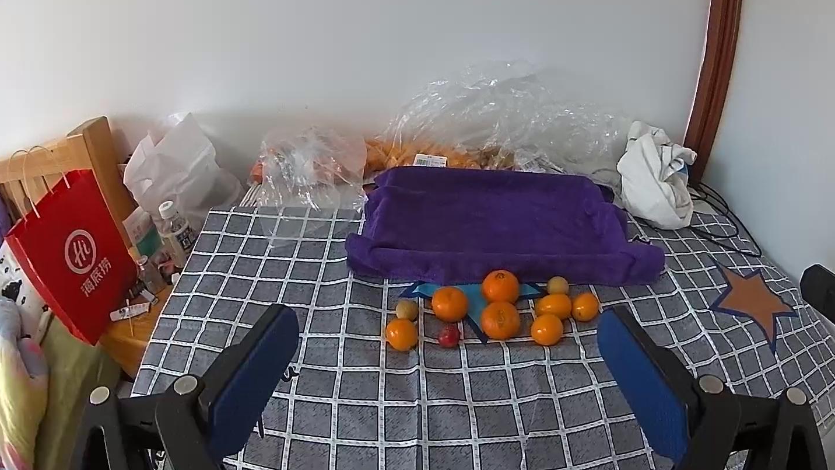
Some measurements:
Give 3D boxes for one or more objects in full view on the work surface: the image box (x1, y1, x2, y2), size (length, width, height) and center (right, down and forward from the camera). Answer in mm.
- orange fruit: [385, 318, 418, 351]; [29, 23, 22]; [-17, 103, 352] mm
- orange fruit: [530, 313, 563, 346]; [32, 25, 22]; [132, 104, 348] mm
- orange fruit: [480, 302, 520, 340]; [39, 28, 26]; [83, 94, 358] mm
- orange fruit: [431, 286, 468, 323]; [35, 29, 24]; [35, 77, 380] mm
- orange fruit: [535, 293, 572, 319]; [38, 19, 22]; [147, 84, 372] mm
- orange fruit: [572, 292, 599, 322]; [33, 23, 21]; [186, 87, 369] mm

